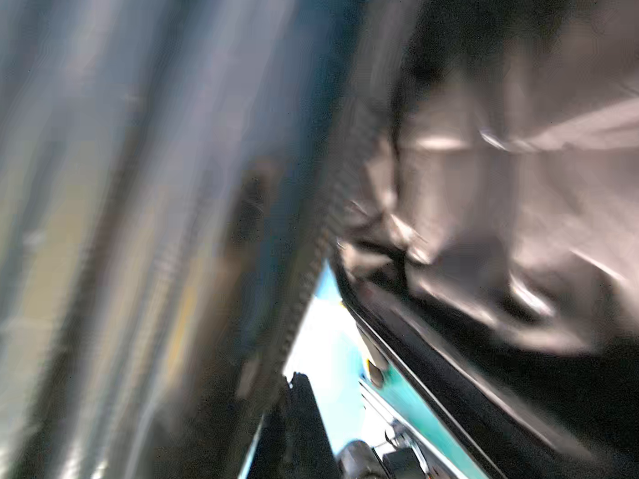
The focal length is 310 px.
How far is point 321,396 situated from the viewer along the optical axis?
2.475 feet

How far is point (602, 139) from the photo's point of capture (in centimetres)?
20.5

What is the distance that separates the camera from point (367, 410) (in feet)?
2.44

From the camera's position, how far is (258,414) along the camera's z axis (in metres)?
0.09

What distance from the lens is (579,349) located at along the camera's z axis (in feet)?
0.83

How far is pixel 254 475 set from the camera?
6.7 centimetres

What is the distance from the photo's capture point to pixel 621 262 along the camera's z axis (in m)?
0.21

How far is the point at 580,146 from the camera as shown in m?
0.22

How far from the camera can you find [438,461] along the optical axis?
495mm
